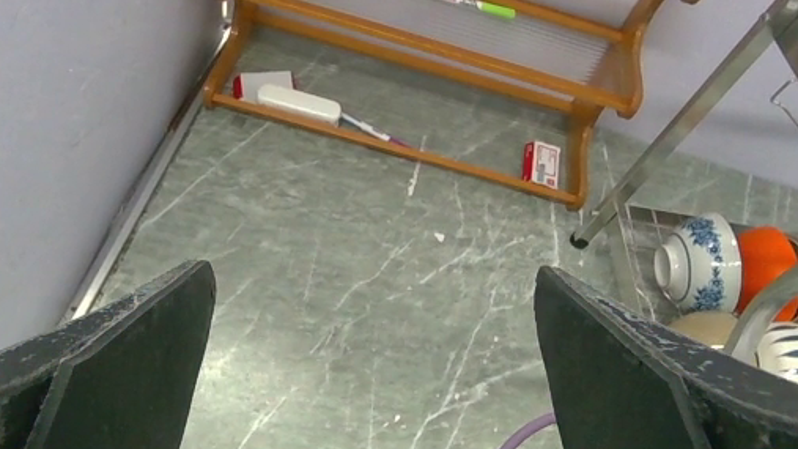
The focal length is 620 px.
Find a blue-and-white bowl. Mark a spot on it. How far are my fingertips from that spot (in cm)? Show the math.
Where the fingertips would meet: pixel (382, 278), depth: about 14.9 cm
Blue-and-white bowl: pixel (699, 265), depth: about 63.6 cm
Ahead = object depth - fingertip depth = 63.6 - 14.9 = 48.7 cm
Right of the fingertips: about 33.4 cm
Down from the fingertips: about 4.9 cm
Straight-line distance = sqrt(ahead^2 + right^2 + down^2) = sqrt(48.7^2 + 33.4^2 + 4.9^2) = 59.3 cm
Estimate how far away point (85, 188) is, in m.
0.577
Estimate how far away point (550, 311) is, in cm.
13.9
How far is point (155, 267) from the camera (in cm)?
63.6
